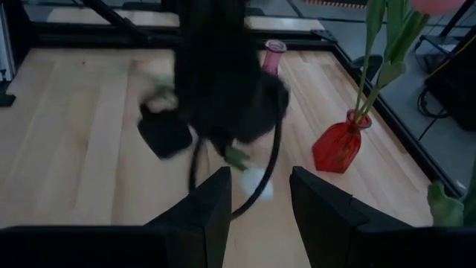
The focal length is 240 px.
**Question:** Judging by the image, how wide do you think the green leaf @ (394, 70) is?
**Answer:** 0.7 in

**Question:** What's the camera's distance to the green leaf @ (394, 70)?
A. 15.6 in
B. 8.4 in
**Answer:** B.

